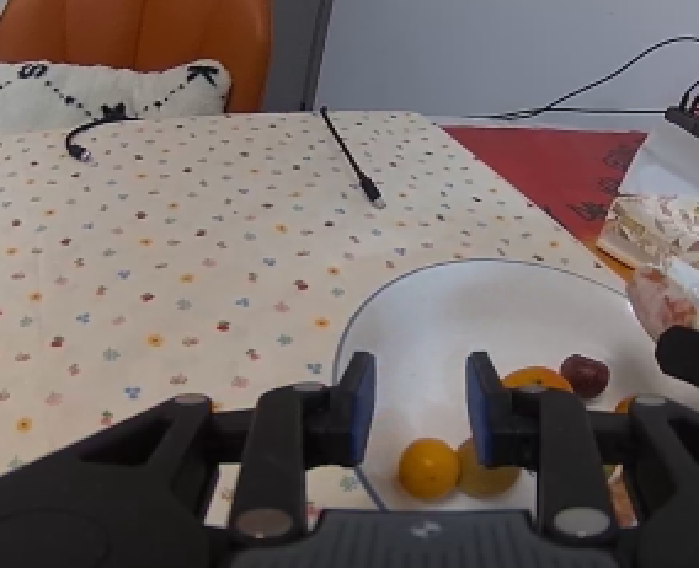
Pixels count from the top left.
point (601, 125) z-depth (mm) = 870
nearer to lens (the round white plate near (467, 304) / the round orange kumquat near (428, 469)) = round orange kumquat
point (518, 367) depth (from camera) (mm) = 274
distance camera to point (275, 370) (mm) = 260
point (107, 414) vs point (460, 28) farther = point (460, 28)
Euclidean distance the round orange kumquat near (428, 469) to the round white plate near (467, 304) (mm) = 113
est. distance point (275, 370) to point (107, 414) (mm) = 85
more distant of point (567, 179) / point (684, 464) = point (567, 179)
